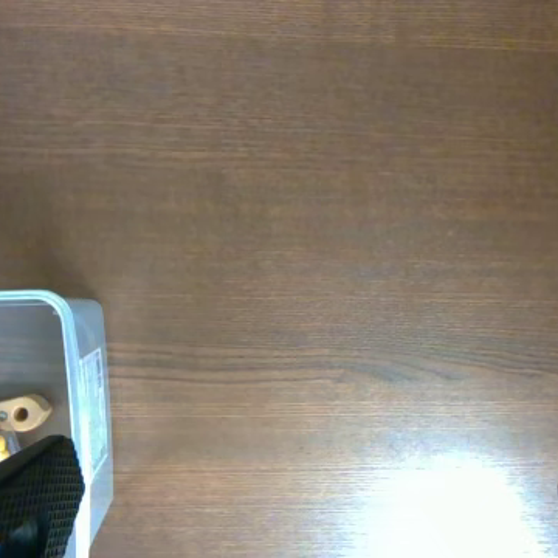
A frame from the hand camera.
Prompt: Determine whether the label located at <95, 394> is within 50 centimetres of the end-effector fingertips.
Response: yes

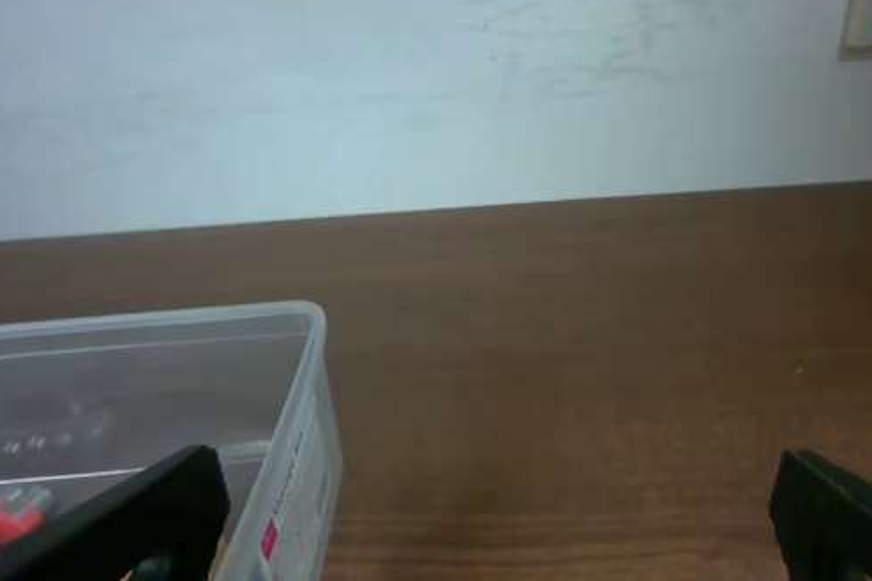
Prompt: Determine whether the container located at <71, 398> is within 50 centimetres of the end-effector fingertips.
Response: yes

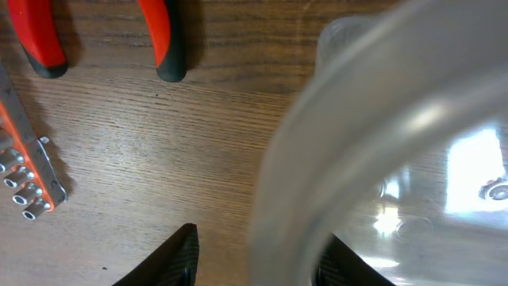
Prompt: Determine whether the orange socket strip is within 33 centimetres of the end-effector fingertips.
Response: yes

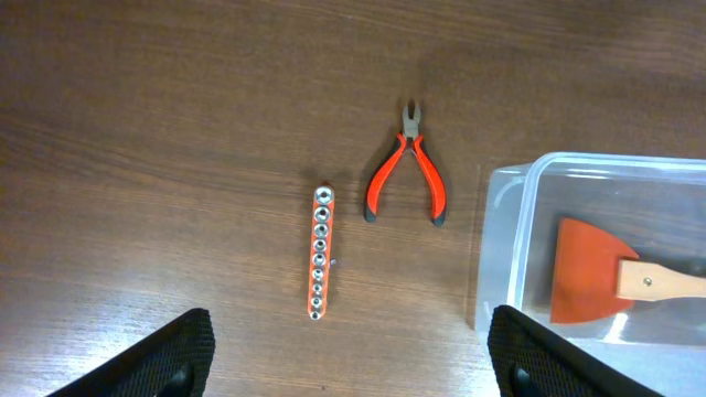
Prompt: Determine whether the wooden handle is within 60 centimetres of the end-effector fingertips.
Response: yes

